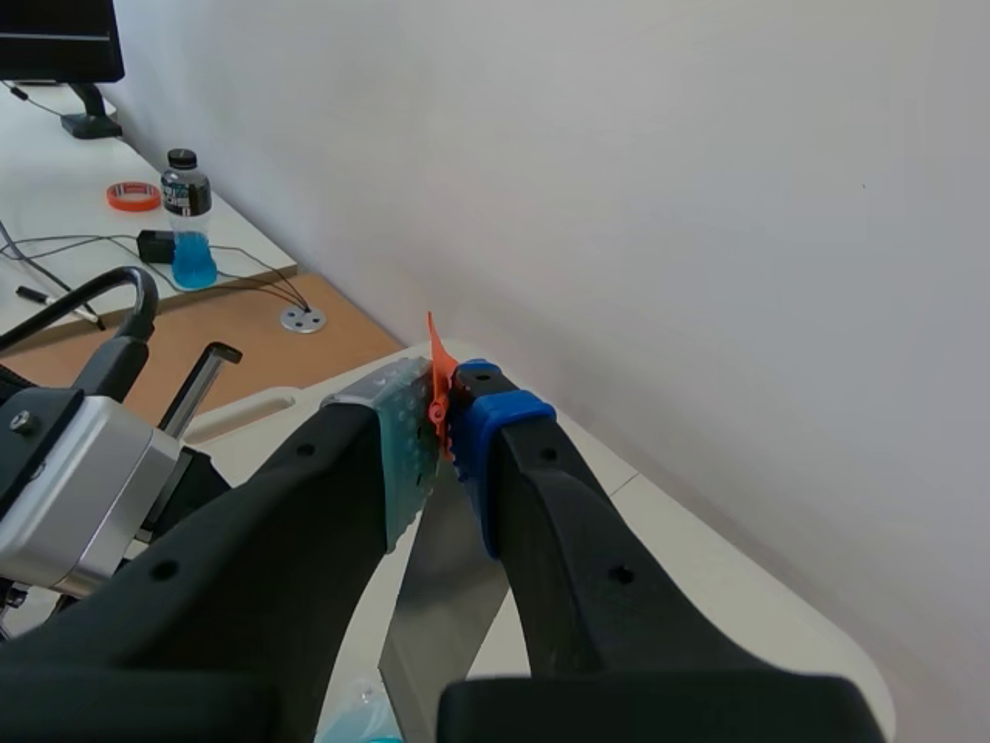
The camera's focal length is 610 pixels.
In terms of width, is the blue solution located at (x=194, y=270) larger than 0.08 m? No.
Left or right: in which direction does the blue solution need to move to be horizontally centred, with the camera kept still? Right.
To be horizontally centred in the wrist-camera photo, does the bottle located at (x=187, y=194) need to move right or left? Right.
